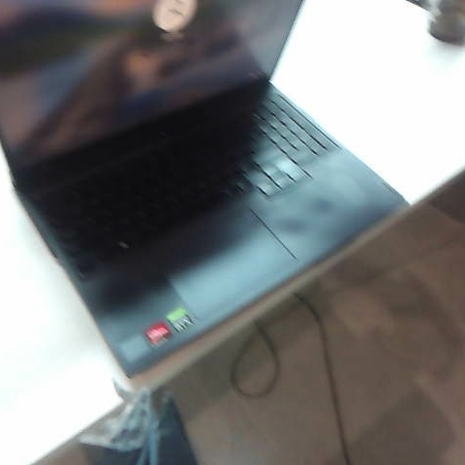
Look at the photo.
How far must the jaws travel forward to reach the level of the touchpad? Measure in inches.
=> 11.6
left or right for the touchpad
=> right
